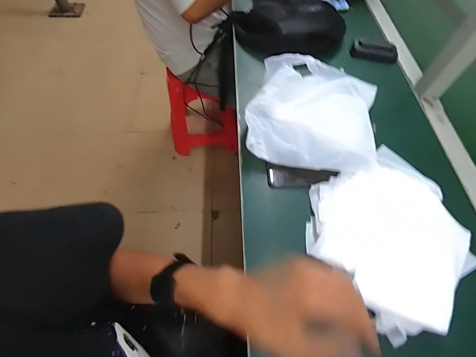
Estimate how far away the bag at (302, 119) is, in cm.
46.4
